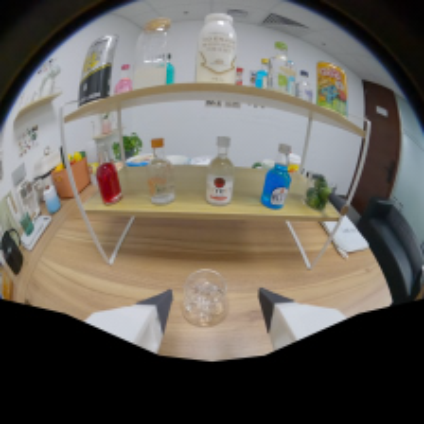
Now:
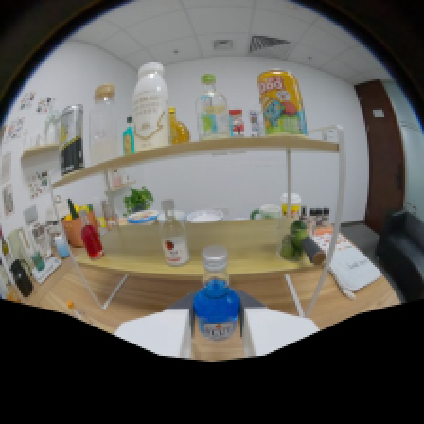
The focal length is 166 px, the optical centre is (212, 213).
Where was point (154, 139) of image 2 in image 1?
[226, 75]
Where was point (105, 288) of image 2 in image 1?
[107, 239]
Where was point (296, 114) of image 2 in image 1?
[344, 101]
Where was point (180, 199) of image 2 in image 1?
[167, 147]
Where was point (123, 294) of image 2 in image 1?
[130, 243]
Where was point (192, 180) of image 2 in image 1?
[181, 129]
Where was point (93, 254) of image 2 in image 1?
[109, 198]
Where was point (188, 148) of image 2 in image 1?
[269, 95]
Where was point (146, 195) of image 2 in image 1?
[135, 142]
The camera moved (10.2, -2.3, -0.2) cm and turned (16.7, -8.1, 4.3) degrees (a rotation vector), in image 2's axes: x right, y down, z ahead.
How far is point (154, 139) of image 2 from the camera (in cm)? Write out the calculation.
In image 1: (226, 75)
Lens distortion: too large to triangulate
Depth ≈ 18.4 cm
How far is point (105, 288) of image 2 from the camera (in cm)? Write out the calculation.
In image 1: (107, 239)
Lens distortion: too large to triangulate
Depth ≈ 38.3 cm
